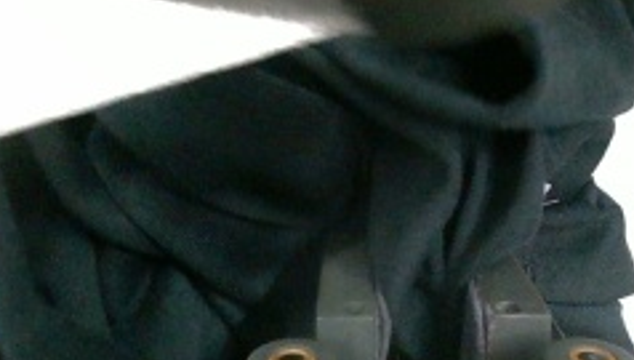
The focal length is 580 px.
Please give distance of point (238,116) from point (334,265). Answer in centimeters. 2.8
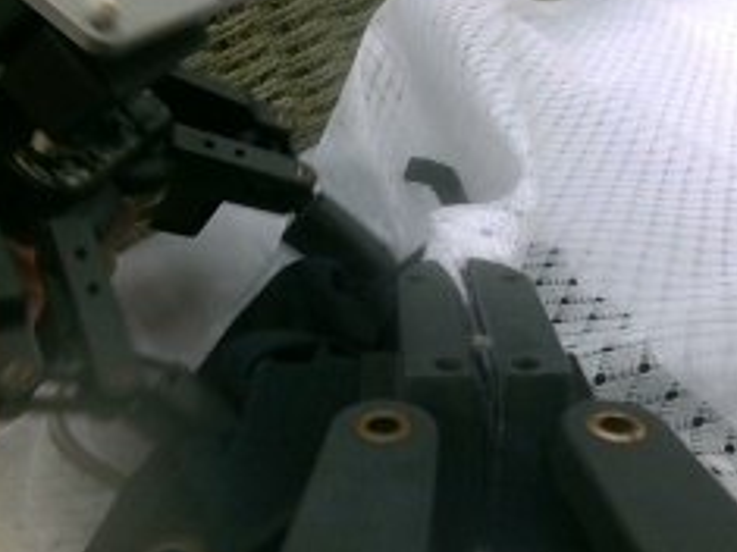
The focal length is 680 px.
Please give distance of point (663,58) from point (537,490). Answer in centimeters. 28.3
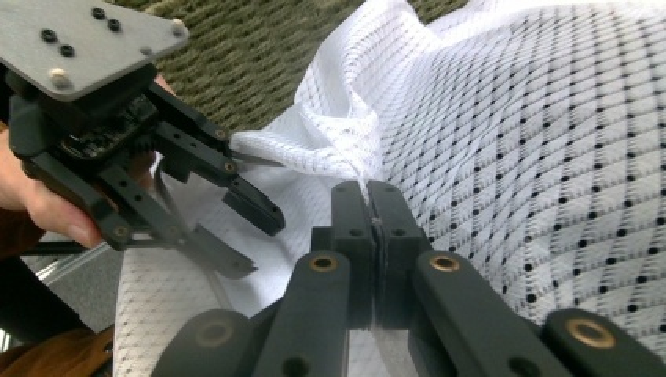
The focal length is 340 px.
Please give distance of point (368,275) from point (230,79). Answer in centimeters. 23.6
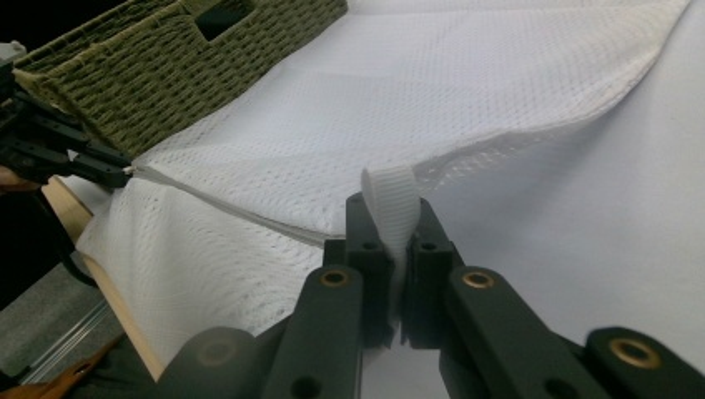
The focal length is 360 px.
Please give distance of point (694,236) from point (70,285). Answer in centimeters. 179.1
